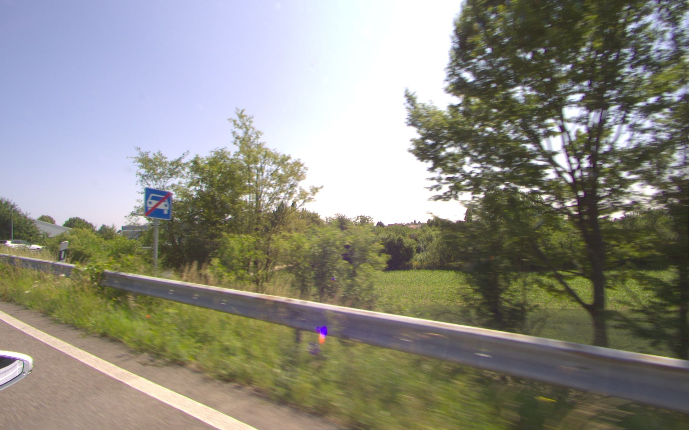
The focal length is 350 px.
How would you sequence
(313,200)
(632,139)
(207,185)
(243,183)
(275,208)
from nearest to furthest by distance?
(632,139)
(313,200)
(275,208)
(243,183)
(207,185)

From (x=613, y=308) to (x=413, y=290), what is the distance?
15488 millimetres

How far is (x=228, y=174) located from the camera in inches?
525

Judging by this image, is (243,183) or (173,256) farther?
(243,183)

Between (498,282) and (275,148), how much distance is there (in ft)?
36.2

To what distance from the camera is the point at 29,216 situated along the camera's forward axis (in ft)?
156

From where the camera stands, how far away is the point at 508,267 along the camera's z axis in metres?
6.73

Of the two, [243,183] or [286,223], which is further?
[243,183]

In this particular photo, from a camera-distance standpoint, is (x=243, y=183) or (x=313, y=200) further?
(x=243, y=183)

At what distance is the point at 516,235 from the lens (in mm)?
6586

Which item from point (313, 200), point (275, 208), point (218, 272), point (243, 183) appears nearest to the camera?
point (218, 272)

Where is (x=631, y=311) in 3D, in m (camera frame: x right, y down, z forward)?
(19.03, 5.79, 23.39)

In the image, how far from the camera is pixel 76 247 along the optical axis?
81.6 feet

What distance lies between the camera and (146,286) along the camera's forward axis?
589 cm

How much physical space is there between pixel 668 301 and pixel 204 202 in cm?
1257

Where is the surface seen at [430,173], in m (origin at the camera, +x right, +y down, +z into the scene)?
(2.02, -1.10, 8.31)

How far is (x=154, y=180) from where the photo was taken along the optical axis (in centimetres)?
1461

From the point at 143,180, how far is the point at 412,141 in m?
11.6

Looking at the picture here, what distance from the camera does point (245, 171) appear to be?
12.9m

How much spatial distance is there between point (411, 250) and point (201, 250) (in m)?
43.7

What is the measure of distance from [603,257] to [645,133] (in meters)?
2.25

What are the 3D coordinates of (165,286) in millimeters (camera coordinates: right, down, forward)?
(-2811, 987, 5537)

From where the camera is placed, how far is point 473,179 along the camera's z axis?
8.62m
